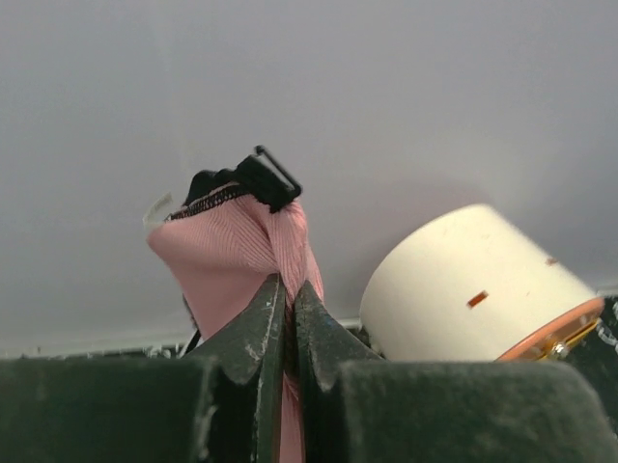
1. Which of the bra at (227, 246) and the point at (425, 89) is at the greater distance from the camera?
the point at (425, 89)
2. Determine the additional camera distance of the point at (506, 217) over the point at (440, 141).
4 inches
3. Please compare the point at (367, 323) and the point at (123, 74) and say which is nearer to the camera.
the point at (123, 74)
4. Depth estimate for the point at (556, 270), please.
18 inches
5. Say the depth of the point at (85, 54).
14 inches
6. How far is the point at (556, 270) away from the bra at (227, 246)?
17 inches
